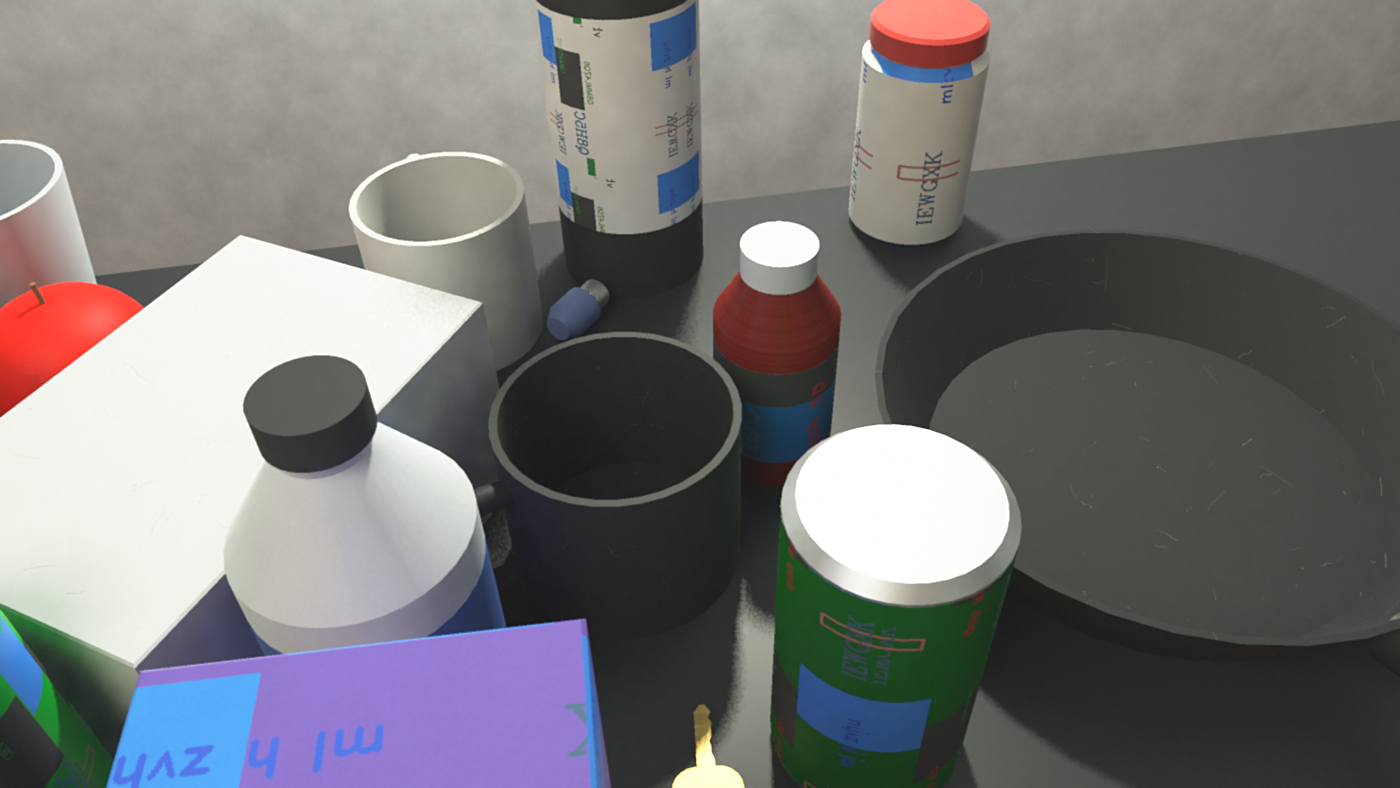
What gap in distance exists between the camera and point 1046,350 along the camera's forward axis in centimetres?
52.5

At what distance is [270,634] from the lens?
0.29 metres

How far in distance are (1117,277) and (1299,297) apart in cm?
7.9

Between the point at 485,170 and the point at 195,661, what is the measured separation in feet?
0.94

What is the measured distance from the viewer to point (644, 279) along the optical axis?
56.1 cm

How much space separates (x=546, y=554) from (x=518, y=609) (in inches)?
1.79

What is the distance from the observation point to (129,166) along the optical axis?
0.91 metres

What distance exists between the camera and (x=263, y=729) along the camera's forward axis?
0.17 metres

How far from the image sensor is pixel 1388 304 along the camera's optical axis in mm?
553

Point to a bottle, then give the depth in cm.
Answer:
(778, 348), 41.6 cm

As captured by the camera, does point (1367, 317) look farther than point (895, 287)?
No

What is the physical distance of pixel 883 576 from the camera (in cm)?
27.9

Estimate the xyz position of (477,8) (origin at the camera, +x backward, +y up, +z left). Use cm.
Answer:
(-87.4, 31.1, 18.0)

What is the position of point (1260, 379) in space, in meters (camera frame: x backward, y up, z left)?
(-0.507, 0.007, -0.262)

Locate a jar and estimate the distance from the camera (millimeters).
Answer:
[918, 119], 539 millimeters

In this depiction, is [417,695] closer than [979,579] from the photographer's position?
Yes

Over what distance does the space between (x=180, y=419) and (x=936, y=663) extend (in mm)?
255

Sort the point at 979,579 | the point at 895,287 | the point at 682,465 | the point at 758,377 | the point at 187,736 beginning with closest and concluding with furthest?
the point at 187,736 → the point at 979,579 → the point at 758,377 → the point at 682,465 → the point at 895,287

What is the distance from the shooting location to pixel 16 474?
343 mm
